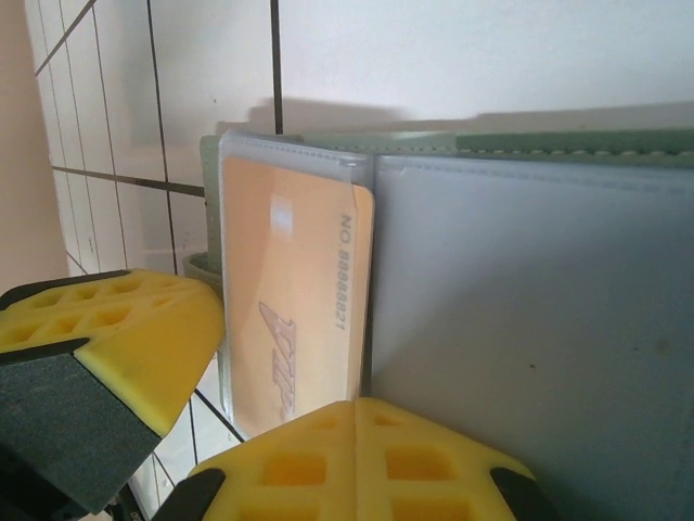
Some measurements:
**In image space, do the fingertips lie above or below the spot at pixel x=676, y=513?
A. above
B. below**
A

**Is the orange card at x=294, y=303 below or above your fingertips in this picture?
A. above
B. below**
A

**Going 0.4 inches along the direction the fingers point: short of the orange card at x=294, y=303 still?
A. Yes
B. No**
A

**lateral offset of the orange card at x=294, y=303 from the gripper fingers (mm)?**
Left: 15 millimeters

